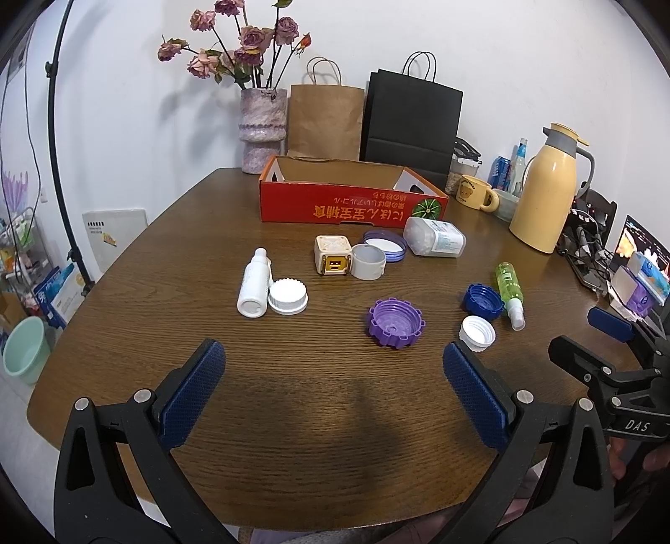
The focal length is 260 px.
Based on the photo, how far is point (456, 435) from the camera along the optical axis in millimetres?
153

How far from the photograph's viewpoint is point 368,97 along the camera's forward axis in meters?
0.593

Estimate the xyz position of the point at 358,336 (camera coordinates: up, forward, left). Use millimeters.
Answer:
(-67, 236, -24)

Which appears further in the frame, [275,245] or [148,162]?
[148,162]

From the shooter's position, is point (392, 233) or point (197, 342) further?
point (392, 233)

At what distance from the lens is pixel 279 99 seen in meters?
0.546

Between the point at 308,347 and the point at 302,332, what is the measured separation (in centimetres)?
2.0

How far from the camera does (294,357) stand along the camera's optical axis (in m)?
0.209

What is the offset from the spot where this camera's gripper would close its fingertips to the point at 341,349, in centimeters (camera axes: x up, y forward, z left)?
(-4.0, 9.1, -0.8)

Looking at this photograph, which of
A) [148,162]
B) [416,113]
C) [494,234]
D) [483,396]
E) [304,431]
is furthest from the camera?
[148,162]

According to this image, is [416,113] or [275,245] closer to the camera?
[275,245]

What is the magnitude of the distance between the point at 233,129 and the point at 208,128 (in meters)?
0.087

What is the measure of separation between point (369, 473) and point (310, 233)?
331 mm

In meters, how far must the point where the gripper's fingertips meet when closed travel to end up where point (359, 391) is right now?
0.089

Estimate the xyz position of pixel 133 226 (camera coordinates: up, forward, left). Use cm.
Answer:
(15.7, 79.6, 79.8)

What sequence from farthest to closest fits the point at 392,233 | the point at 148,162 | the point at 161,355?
the point at 148,162 → the point at 392,233 → the point at 161,355

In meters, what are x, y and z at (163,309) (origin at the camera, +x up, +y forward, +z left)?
(-0.046, 0.227, 0.178)

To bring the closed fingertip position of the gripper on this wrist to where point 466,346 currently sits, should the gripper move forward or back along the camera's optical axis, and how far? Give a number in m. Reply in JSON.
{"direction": "back", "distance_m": 0.034}

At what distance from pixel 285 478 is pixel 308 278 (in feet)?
0.709

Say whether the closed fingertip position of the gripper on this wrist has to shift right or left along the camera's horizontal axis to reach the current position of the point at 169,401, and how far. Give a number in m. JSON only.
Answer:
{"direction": "left", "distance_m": 0.050}

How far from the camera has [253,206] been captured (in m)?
0.464

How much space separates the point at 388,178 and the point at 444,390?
1.763 feet

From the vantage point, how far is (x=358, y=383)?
0.637 feet

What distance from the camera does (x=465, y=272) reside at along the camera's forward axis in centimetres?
35.1

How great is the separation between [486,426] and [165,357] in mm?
235

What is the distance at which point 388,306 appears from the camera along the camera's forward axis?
0.823ft

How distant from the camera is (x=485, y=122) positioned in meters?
0.669
